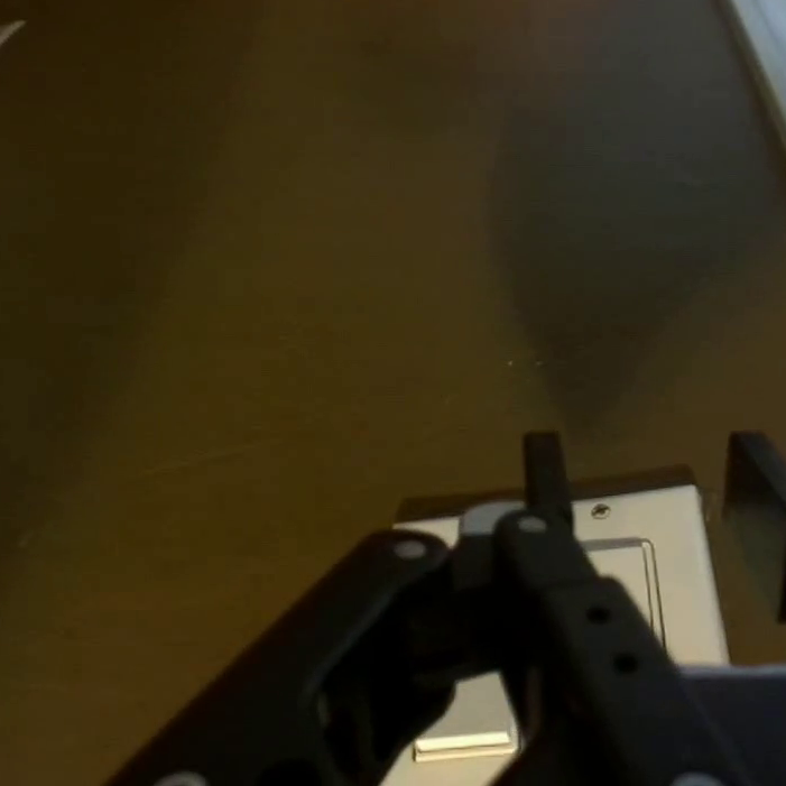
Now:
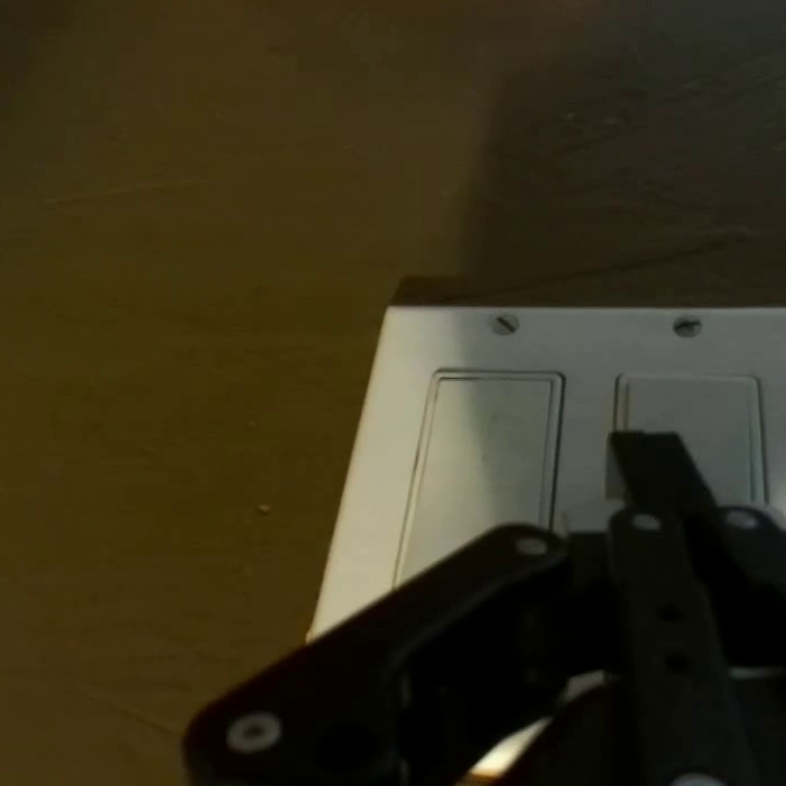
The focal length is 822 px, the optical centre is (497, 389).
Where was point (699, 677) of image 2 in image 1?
on the gripper
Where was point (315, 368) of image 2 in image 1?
hidden
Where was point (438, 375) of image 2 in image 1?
hidden
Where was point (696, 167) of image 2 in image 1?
[602, 392]
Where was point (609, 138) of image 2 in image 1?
[539, 378]
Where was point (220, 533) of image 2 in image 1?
hidden
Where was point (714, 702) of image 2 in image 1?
on the gripper
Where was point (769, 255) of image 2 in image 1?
[657, 449]
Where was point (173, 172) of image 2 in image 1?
[228, 442]
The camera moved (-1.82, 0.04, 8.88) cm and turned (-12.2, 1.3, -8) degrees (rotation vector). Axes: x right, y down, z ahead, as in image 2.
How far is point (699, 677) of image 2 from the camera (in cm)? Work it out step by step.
In image 1: it moves with the camera, so can't triangulate
Depth by eye ~ 8.6 cm
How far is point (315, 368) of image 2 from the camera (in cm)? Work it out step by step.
In image 1: hidden, so can't triangulate
Depth by eye ~ 22.4 cm
